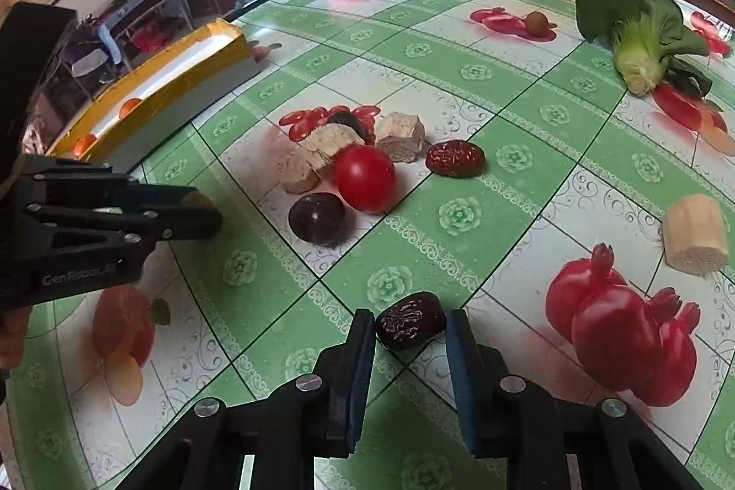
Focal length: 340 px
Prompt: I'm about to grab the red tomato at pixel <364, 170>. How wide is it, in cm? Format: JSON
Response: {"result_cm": 2.9}

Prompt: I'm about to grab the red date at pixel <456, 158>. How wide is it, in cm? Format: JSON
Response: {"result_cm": 1.9}

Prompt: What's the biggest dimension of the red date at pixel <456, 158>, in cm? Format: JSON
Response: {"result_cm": 3.0}

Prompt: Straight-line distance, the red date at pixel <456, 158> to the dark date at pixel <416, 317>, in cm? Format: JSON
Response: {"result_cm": 8.3}

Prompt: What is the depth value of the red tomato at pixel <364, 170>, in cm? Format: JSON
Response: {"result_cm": 15.3}

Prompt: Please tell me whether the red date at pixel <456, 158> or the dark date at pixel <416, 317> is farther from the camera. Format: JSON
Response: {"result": "red date"}

